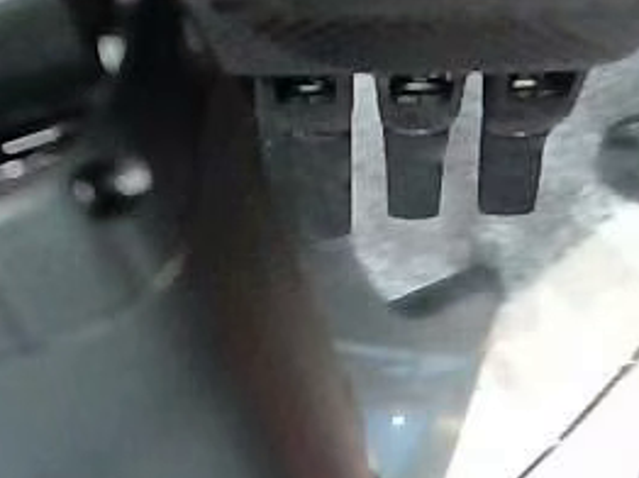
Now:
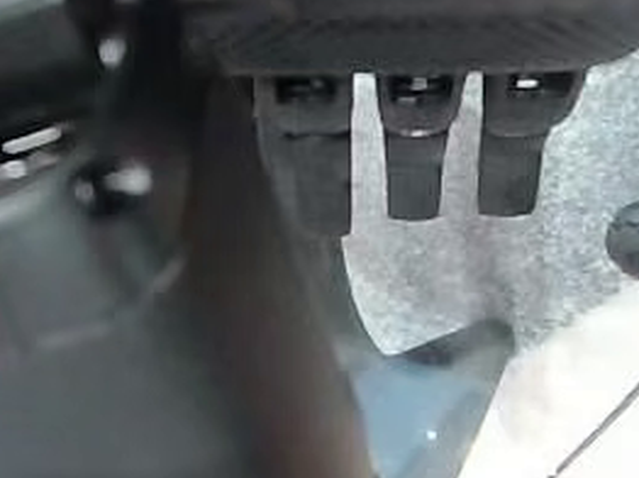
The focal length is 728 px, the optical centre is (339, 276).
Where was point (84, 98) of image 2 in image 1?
on the gripper
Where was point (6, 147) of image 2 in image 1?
on the gripper
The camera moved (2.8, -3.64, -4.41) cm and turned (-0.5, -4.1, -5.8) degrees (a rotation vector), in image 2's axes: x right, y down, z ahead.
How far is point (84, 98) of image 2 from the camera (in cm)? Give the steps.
Same point in image 1: it moves with the camera, so can't triangulate
Depth by eye ≈ 5.0 cm
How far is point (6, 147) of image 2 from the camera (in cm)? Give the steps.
Same point in image 1: it moves with the camera, so can't triangulate
Depth by eye ≈ 5.2 cm
